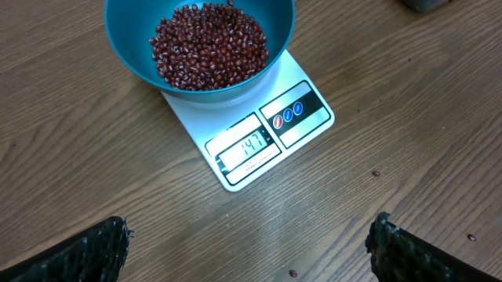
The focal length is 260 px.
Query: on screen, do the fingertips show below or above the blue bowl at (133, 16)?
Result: Below
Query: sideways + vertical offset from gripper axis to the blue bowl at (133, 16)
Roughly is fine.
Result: Left 0.12 metres and up 0.07 metres
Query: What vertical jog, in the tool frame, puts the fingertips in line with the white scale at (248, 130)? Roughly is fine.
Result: Down 0.04 metres
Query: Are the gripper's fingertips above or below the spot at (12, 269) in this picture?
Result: Above
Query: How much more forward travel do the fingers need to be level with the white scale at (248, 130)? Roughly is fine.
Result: Approximately 0.19 metres
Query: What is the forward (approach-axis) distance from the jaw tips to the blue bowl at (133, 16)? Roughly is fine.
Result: Approximately 0.21 metres
